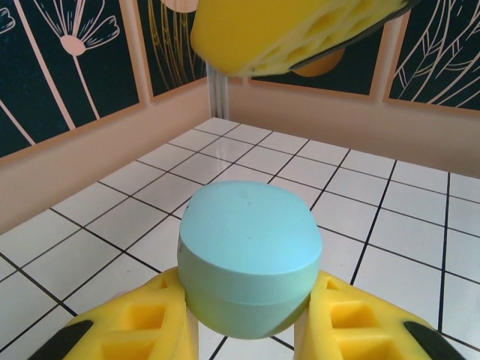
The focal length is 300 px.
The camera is 32.5 cm above the table.
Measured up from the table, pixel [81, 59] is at 22.2 cm.
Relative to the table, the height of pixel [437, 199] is 0.0 cm.
